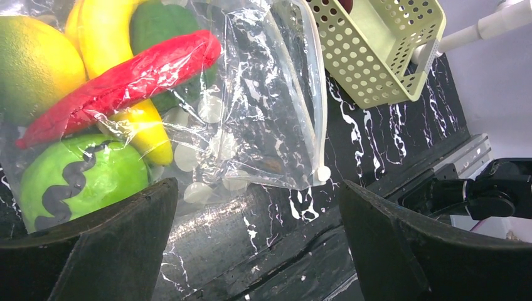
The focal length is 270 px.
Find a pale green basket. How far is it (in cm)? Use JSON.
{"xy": [361, 53], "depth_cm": 33.9}
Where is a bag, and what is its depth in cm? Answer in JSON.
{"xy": [180, 95], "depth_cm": 20.1}
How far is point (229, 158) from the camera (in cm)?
23.0
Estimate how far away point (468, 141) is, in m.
0.620
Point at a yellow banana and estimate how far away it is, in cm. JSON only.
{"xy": [104, 17], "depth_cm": 18.9}
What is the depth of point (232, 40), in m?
0.223
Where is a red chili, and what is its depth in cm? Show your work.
Position in the image: (170, 62)
Edge pixels: (27, 130), (218, 41)
Apparent size = sqrt((218 - 27)**2 + (130 - 41)**2) = 211 px
Actual size ~ 13.9 cm
Distance = focal length * actual size / apparent size = 270 * 13.9 / 211 = 17.8 cm
